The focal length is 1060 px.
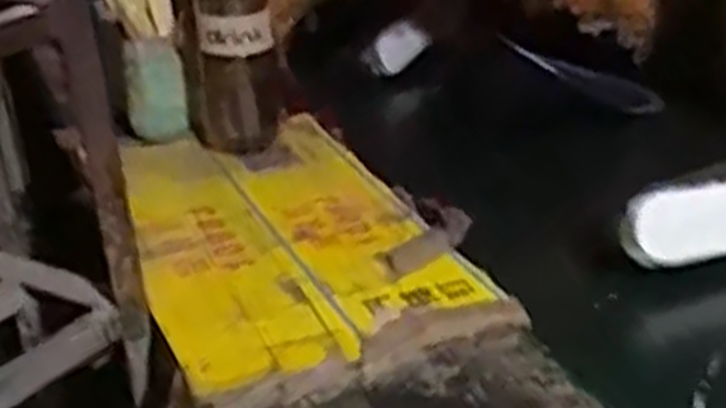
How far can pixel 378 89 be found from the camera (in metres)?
1.306

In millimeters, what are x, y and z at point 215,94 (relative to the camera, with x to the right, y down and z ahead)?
(-143, -106, 1032)

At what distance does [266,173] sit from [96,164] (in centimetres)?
30.7

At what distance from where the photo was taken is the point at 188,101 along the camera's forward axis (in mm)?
1043

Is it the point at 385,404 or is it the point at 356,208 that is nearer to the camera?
the point at 385,404

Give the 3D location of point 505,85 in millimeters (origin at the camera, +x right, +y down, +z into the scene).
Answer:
(142, -118, 1059)

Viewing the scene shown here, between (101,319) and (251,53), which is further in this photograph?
(251,53)

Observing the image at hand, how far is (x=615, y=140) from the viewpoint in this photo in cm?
100.8

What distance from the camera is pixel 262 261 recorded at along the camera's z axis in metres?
0.812

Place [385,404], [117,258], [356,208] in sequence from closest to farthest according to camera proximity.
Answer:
1. [385,404]
2. [117,258]
3. [356,208]

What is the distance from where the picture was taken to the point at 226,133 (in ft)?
3.437

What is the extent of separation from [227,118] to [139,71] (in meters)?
0.102

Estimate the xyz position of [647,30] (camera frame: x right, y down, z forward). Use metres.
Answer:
(0.322, -0.196, 1.211)

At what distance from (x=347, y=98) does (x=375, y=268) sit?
1.738 feet

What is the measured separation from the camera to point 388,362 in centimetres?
68.1

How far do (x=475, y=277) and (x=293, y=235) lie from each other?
164mm

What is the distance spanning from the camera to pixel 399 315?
73.1 cm

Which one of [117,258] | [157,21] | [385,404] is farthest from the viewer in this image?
[157,21]

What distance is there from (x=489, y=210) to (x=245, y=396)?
1.503ft

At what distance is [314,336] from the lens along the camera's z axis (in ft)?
2.324

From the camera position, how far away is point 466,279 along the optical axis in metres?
0.777

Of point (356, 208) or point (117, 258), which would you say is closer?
point (117, 258)
